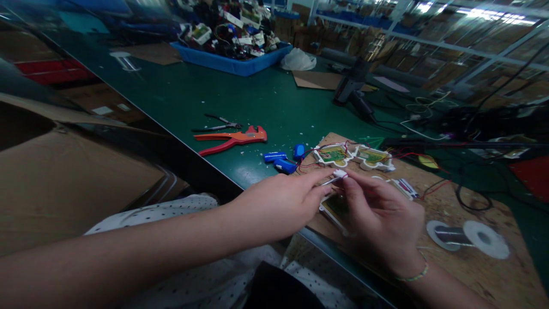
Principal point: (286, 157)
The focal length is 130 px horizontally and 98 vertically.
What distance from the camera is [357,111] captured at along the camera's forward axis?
500 millimetres

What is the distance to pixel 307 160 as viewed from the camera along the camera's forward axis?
1.034 feet

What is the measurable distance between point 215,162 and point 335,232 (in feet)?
0.983

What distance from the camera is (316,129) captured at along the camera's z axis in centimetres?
42.8

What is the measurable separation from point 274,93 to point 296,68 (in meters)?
0.355

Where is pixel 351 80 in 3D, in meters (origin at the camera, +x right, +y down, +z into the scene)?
(0.221, -0.344, 0.451)

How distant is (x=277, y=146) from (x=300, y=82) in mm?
516

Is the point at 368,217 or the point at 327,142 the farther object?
the point at 327,142

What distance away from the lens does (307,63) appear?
2.399ft

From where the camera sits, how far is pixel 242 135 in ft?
1.117

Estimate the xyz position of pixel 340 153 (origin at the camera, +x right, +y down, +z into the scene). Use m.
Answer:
(0.133, -0.012, 0.330)

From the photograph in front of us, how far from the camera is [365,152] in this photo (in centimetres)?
34.2

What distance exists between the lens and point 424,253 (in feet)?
0.716

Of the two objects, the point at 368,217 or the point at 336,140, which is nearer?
the point at 368,217

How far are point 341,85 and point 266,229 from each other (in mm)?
607

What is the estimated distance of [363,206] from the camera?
0.166 meters

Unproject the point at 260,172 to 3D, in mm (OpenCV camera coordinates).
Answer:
(-59, 47, 303)

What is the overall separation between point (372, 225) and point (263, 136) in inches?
12.16

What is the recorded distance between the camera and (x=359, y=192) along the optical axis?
0.175m

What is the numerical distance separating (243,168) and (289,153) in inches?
4.86
